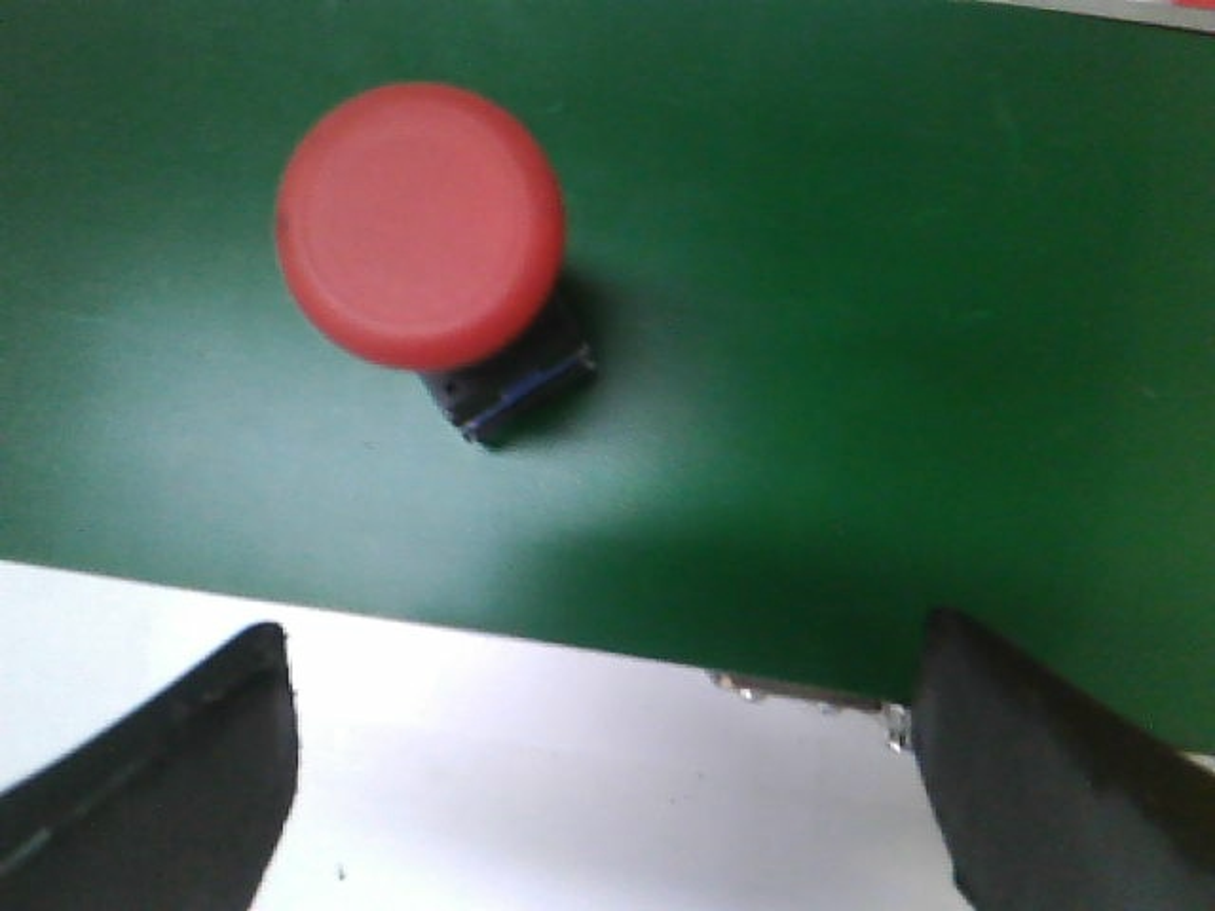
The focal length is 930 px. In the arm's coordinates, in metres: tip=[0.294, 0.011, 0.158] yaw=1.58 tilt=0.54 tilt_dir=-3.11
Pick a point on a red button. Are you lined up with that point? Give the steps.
Red button: pixel (420, 232)
Spot straight below the gripper: (630, 658)
Error right in the image ≈ -0.023 m
Error up in the image ≈ 0.057 m
Image right, in the arm's axes = (cos(yaw), sin(yaw)) = (cos(1.58), sin(1.58)) = (-0.009, 1.000)
Image up, in the arm's axes = (-sin(yaw), cos(yaw)) = (-1.000, -0.009)
Move = error right · image right + error up · image up = -0.023 · (-0.009, 1.000) + 0.057 · (-1.000, -0.009) = (-0.057, -0.024) m
Target = tip + move = (0.294, 0.011) + (-0.057, -0.024) = (0.237, -0.013) m
Distance to move = √((-0.057)² + (-0.024)²) = 0.062 m
Lined up (within 0.02 m)? 0.062 ≥ 0.02, so no
